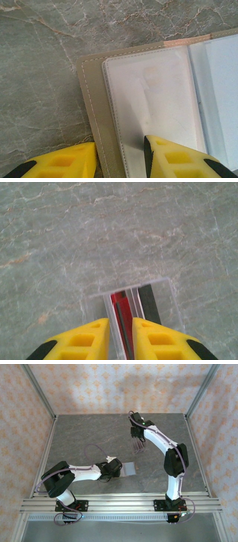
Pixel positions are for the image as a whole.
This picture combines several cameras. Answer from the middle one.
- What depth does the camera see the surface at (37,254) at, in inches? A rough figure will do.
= 9
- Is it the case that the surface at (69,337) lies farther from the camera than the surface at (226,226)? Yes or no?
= no
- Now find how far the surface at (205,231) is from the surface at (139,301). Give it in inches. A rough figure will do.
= 6
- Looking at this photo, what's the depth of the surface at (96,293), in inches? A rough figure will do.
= 9
